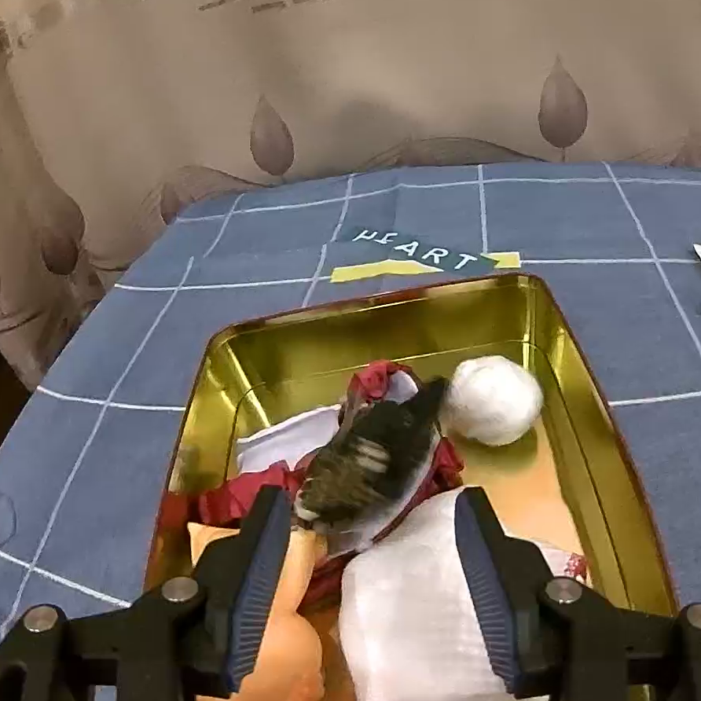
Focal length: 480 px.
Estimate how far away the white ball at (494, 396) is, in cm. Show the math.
Actual size ~ 3.9 cm
Edges: (480, 442), (507, 359)
Apparent size = sqrt((507 - 480)**2 + (442 - 359)**2) = 87 px
Depth = focal length * actual size / apparent size = 480 * 3.9 / 87 = 21.5 cm
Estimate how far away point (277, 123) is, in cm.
42.5
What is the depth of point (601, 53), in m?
0.329
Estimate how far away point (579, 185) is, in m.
0.373
